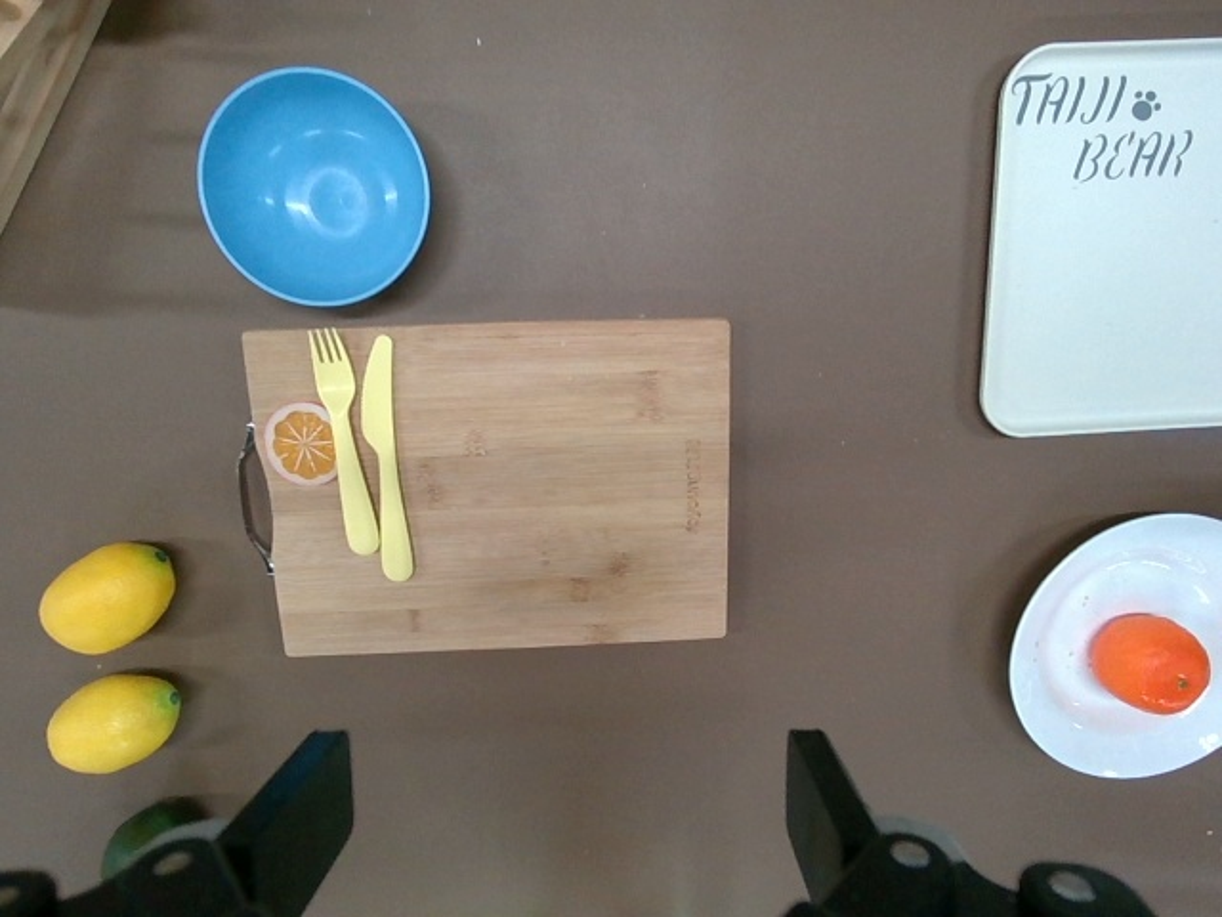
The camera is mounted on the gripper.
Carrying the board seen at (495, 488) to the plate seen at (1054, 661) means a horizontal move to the right in the frame.
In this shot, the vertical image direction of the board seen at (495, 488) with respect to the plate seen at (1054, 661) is up.
